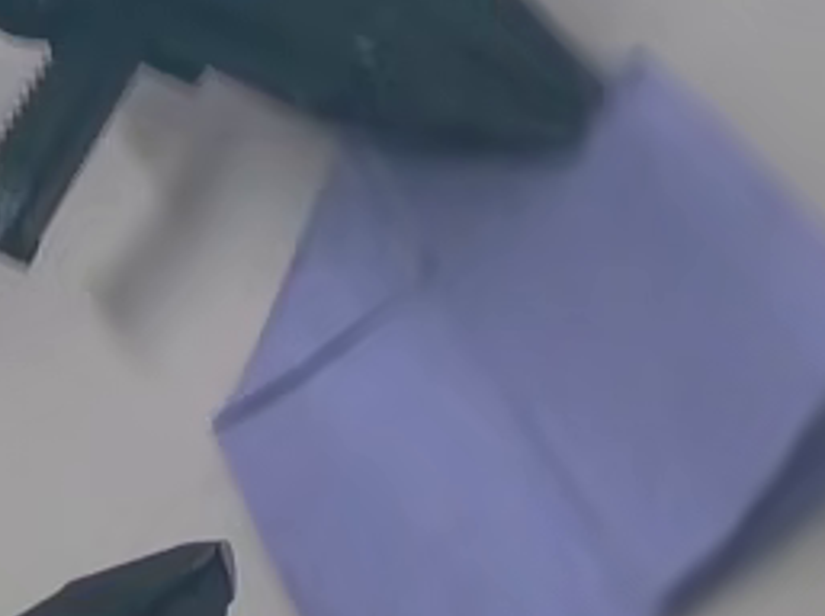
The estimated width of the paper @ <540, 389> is eight centimetres.
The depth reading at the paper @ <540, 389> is sixteen centimetres.
